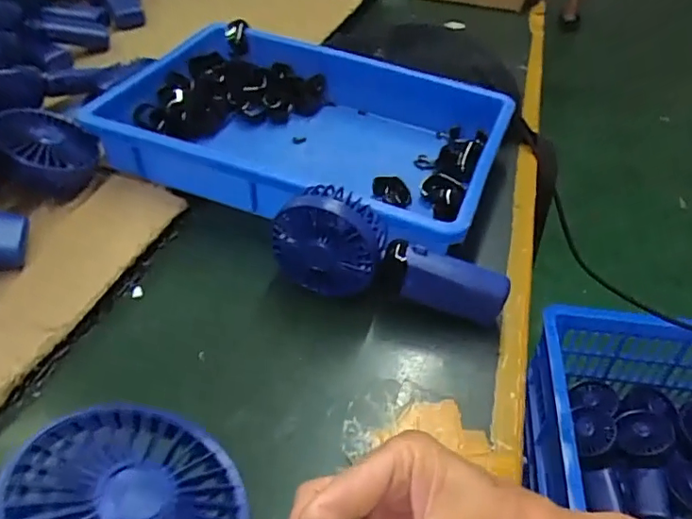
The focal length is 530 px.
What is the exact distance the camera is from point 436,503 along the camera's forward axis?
223 millimetres

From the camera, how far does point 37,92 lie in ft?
1.877

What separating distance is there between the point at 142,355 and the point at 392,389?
18.6 cm

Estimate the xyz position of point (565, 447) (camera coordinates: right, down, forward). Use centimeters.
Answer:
(28.2, 24.1, 68.4)

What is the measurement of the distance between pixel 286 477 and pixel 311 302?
144 mm

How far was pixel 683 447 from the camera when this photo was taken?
82.9cm

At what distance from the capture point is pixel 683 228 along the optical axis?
1661mm

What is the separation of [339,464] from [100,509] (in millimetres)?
175

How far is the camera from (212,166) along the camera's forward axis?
0.459m

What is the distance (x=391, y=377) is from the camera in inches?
15.04

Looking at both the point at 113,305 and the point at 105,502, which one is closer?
the point at 105,502

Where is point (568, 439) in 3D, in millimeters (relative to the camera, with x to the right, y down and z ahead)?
(288, 232, 689)

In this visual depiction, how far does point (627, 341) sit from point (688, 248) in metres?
0.974

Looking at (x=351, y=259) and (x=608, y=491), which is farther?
(x=608, y=491)

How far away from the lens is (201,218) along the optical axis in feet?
1.667

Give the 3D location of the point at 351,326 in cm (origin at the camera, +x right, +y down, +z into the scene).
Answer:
(0.4, 5.2, 41.7)

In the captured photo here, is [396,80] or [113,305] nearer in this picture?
[113,305]

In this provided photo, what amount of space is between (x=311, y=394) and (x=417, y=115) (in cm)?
35.8

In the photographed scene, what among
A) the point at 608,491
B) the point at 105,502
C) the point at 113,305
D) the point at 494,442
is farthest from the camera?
the point at 608,491

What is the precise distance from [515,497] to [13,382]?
1.081 ft

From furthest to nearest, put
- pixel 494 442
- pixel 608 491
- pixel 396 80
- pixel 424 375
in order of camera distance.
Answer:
1. pixel 608 491
2. pixel 396 80
3. pixel 424 375
4. pixel 494 442

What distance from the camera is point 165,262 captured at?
1.536 feet

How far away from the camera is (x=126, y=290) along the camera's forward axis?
0.444 meters
